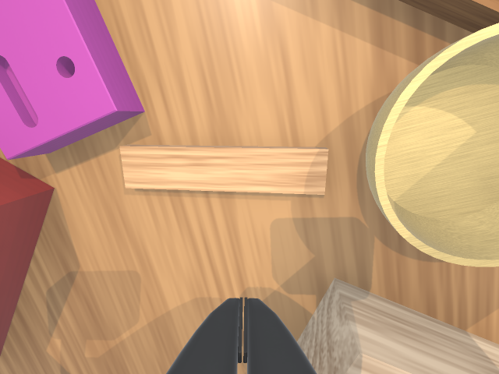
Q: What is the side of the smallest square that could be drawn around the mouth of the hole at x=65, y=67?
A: about 0.8 centimeters
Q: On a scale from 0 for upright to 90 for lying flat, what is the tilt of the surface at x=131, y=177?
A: about 90 deg
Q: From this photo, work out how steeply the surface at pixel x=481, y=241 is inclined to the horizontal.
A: about 80 deg
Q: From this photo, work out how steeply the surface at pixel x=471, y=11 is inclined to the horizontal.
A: about 90 deg
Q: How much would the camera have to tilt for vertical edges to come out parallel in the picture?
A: about 73 deg
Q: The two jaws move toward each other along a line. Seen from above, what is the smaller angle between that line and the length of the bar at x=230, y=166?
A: about 1 deg
